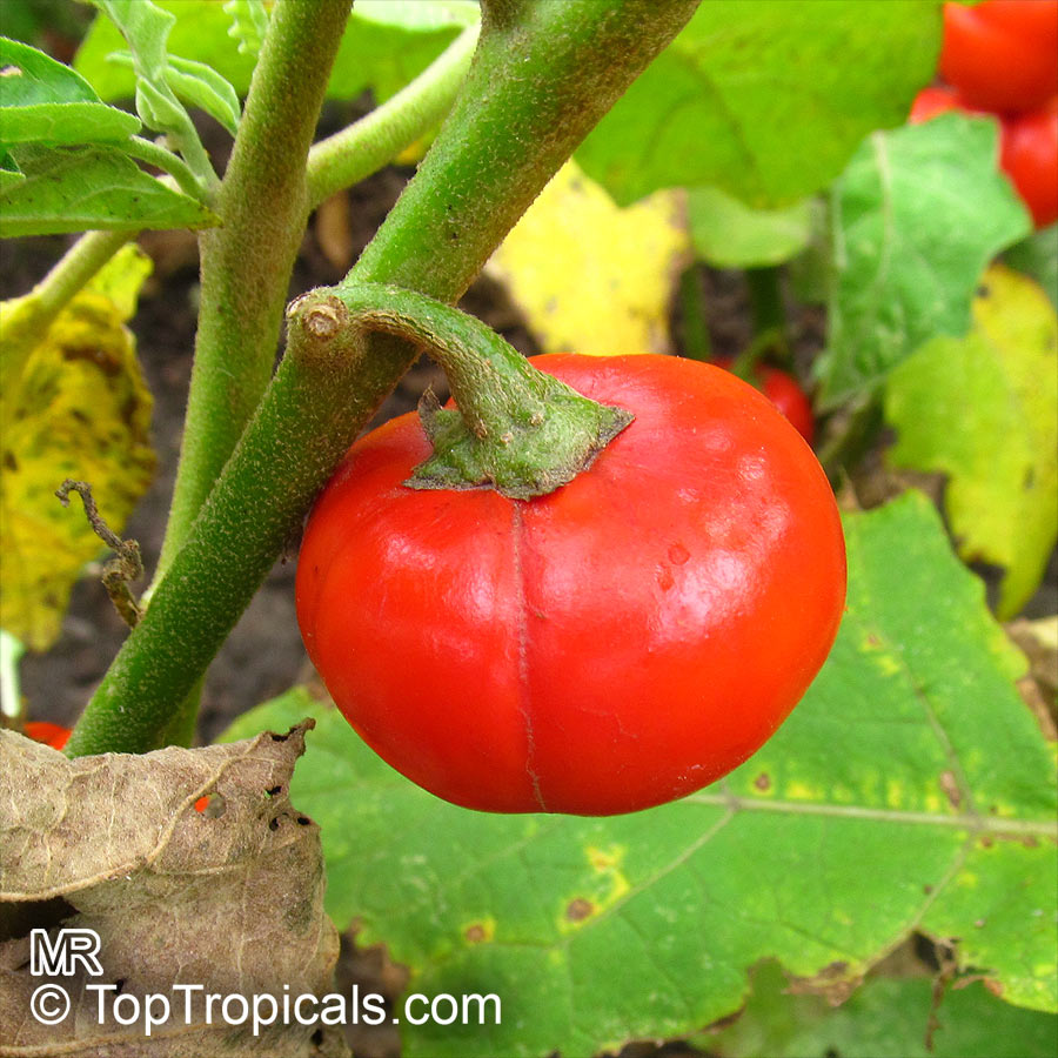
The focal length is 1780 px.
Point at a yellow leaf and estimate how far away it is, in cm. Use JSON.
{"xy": [595, 268], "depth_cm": 35.0}
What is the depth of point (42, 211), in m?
0.16
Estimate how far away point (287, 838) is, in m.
0.17
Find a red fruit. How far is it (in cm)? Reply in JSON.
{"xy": [578, 600], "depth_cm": 14.8}
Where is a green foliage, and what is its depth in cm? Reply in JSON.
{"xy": [911, 243], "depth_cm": 31.6}
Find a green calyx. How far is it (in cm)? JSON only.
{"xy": [489, 401], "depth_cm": 15.7}
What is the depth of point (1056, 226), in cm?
34.2
